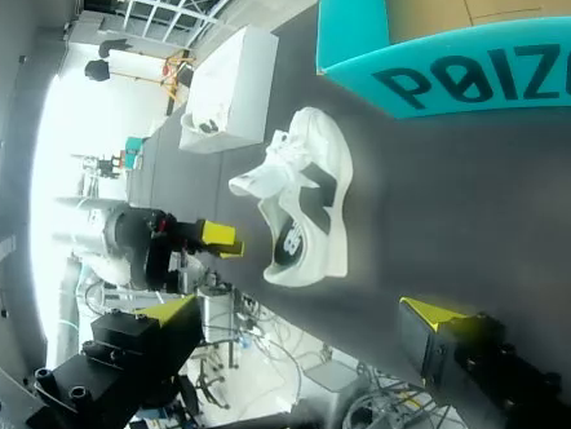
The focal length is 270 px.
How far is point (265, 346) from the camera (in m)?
1.876
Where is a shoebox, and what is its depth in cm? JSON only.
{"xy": [468, 0], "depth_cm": 25.1}
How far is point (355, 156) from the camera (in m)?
0.415
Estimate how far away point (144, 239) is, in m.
0.328
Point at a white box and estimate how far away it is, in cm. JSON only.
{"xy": [221, 97], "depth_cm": 76.1}
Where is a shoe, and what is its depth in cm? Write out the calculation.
Location: (301, 184)
Edges: (275, 132), (330, 275)
Apparent size = √((330 - 275)² + (275 - 132)²) = 153 px
True size ≈ 24.1 cm
Depth = focal length · true size / apparent size = 270 · 24.1 / 153 = 42.5 cm
